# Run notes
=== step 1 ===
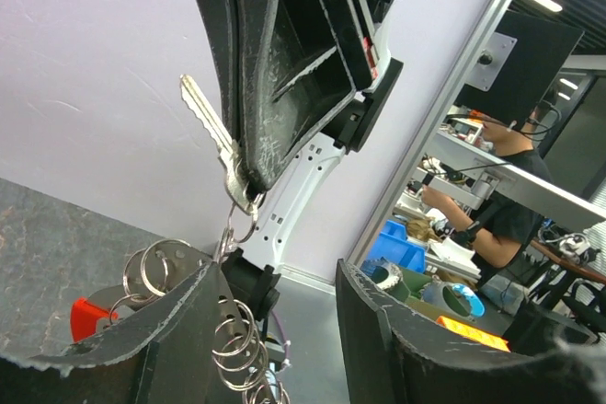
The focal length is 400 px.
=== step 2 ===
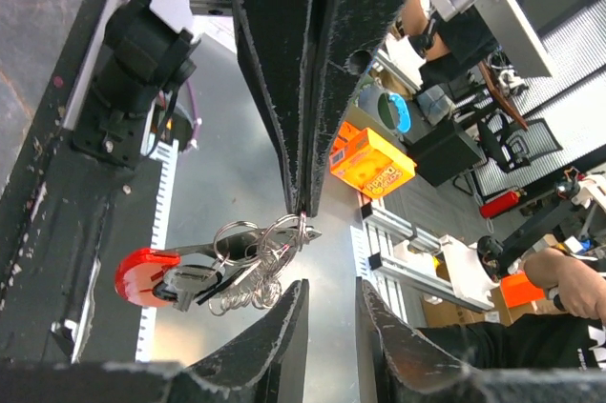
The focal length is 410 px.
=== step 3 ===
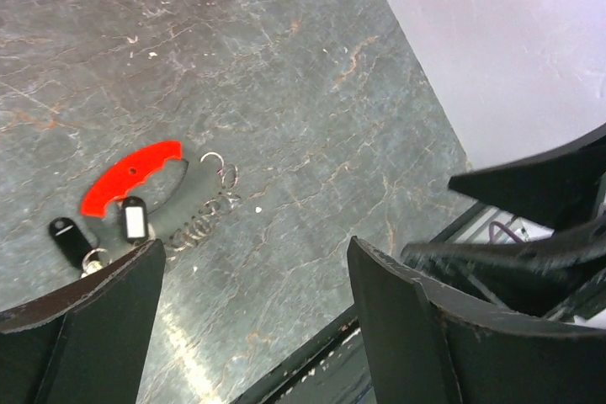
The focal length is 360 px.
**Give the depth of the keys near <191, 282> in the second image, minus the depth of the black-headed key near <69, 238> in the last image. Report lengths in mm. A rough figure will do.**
-105mm

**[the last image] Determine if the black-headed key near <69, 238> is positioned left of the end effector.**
yes

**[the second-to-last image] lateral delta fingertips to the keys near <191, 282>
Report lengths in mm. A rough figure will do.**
left: 66mm

